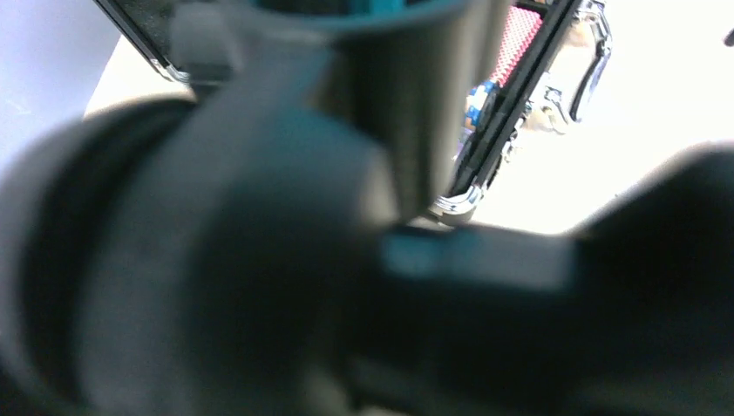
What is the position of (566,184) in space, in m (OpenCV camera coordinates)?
(0.125, -0.015, 0.234)

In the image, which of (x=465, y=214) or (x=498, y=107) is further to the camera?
(x=498, y=107)

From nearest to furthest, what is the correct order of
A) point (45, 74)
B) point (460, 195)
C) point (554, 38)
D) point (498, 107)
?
1. point (460, 195)
2. point (498, 107)
3. point (554, 38)
4. point (45, 74)

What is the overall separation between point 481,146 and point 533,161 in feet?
0.194

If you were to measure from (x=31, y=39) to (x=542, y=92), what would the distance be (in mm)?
429

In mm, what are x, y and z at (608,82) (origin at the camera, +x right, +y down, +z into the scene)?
(177, -92, 270)

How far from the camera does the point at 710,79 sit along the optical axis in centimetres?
26.0

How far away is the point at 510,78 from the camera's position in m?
0.241

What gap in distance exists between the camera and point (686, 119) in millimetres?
246

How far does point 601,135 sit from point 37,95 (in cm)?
46.4

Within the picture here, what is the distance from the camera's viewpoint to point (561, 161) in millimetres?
243

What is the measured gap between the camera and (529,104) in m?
0.225

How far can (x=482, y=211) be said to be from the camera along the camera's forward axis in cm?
23.2

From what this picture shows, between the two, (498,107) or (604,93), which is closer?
(498,107)

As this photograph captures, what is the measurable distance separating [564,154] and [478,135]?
0.244 ft

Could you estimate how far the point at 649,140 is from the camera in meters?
0.241

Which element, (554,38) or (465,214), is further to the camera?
(554,38)

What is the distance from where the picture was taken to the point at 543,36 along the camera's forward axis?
0.802 feet

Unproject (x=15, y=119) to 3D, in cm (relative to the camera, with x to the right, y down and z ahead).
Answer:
(-29.5, -7.5, 31.8)

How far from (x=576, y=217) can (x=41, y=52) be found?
464 mm

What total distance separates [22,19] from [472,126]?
0.400 meters

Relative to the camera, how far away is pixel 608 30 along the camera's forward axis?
0.885 feet

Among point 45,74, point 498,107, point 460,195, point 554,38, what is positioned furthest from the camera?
point 45,74
